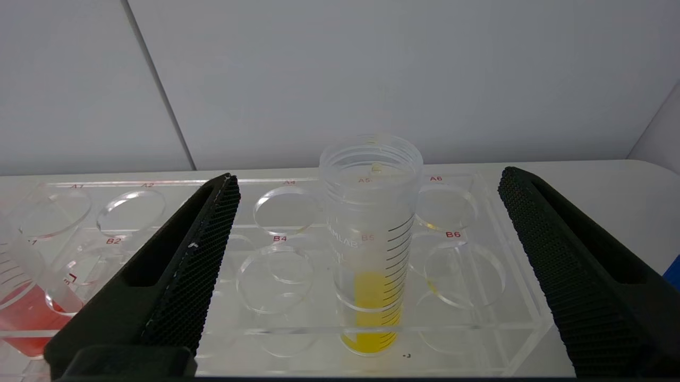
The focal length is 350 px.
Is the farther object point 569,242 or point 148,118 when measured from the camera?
point 148,118

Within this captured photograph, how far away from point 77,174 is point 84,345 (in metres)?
0.32

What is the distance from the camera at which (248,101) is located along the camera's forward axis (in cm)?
26.9

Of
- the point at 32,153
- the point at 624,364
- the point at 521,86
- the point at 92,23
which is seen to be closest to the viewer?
the point at 624,364

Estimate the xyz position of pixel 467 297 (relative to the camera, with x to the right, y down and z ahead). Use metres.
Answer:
(0.069, 0.057, 0.191)

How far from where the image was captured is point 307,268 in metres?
0.20

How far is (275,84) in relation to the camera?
0.26 m

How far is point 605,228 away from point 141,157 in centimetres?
37.1

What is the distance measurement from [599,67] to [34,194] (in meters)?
0.46

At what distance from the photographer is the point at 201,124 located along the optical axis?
282 millimetres

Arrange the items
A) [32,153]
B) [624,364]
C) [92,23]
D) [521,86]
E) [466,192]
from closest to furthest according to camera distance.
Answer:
[624,364] < [466,192] < [92,23] < [521,86] < [32,153]

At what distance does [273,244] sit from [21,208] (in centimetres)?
21.5

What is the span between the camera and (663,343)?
0.06 meters

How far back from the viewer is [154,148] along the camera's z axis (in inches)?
11.68

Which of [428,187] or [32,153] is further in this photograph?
[32,153]

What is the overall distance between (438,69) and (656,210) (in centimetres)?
18.8

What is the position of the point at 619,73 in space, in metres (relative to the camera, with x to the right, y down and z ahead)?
(0.210, -0.093, 0.260)

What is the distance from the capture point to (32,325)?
0.14 metres

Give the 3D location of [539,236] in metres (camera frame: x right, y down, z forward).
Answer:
(0.057, 0.012, 0.099)

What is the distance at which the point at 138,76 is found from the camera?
253 mm

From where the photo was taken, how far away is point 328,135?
0.953 feet

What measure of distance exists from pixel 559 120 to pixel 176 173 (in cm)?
32.9

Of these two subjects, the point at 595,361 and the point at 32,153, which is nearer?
the point at 595,361
